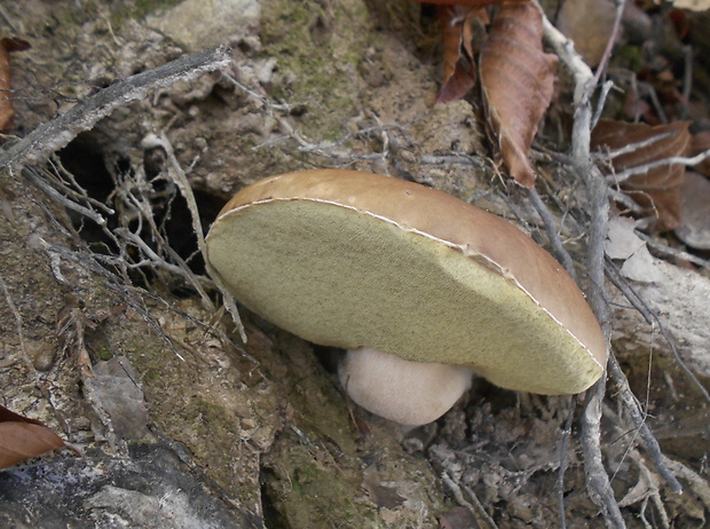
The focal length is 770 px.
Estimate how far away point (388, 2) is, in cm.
33.7
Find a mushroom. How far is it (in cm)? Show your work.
Position in the image: (407, 290)
Edges: (218, 221), (602, 362)
Apparent size = √((602 − 218)² + (362 − 221)²) = 409 px
Actual size ≈ 12.3 cm
Depth = focal length × actual size ÷ apparent size = 770 × 12.3 ÷ 409 = 23.2 cm
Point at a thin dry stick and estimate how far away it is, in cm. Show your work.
Position in the image: (198, 227)
Edges: (162, 135), (244, 341)
Apparent size = √((244 − 162)² + (341 − 135)²) = 222 px
Actual size ≈ 8.2 cm
Depth = focal length × actual size ÷ apparent size = 770 × 8.2 ÷ 222 = 28.4 cm
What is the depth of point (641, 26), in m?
0.421
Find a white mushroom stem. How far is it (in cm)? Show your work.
Position in the image: (402, 386)
Edges: (339, 374), (462, 394)
Apparent size = √((462 − 339)² + (394 − 374)²) = 125 px
Actual size ≈ 4.6 cm
Depth = focal length × actual size ÷ apparent size = 770 × 4.6 ÷ 125 = 28.3 cm
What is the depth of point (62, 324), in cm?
24.7
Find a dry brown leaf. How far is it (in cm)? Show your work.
Position in the image: (655, 179)
Edges: (623, 121), (679, 222)
Apparent size = √((679 − 623)² + (222 − 121)²) = 115 px
Actual size ≈ 5.3 cm
Depth = focal length × actual size ÷ apparent size = 770 × 5.3 ÷ 115 = 35.5 cm
